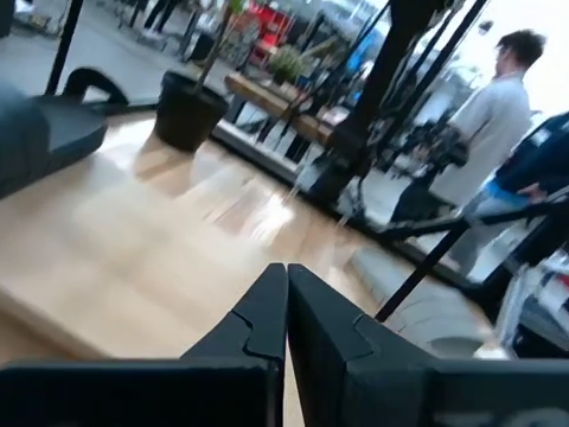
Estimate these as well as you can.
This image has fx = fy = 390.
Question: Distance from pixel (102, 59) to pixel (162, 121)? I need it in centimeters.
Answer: Roughly 330.6cm.

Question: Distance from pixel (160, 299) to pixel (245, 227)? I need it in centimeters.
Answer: Roughly 27.7cm.

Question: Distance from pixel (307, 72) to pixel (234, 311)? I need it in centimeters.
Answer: Roughly 226.2cm.

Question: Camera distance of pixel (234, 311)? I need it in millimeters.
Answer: Roughly 75mm.

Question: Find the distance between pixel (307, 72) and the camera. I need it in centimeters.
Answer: Roughly 218.2cm.

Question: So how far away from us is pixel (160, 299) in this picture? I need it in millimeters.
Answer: Roughly 264mm.

